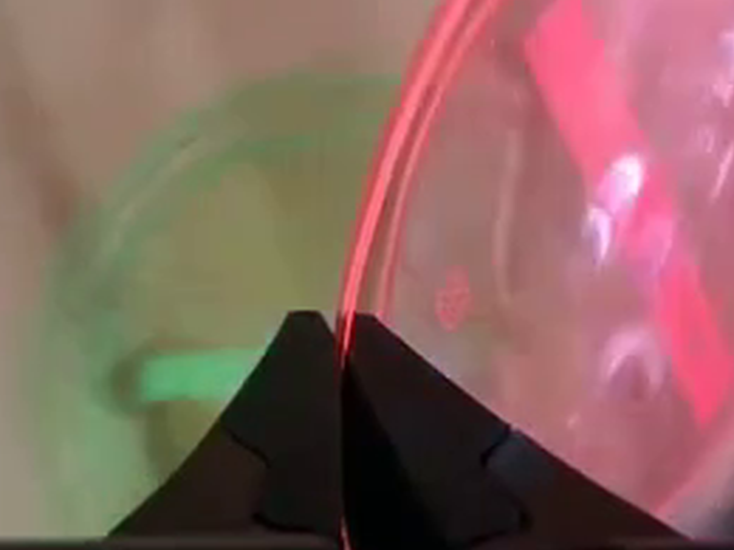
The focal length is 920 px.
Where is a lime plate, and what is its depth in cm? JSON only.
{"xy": [167, 334], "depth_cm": 23.6}
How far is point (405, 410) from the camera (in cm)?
7.9
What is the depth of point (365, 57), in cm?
24.5
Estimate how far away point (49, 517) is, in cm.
23.2
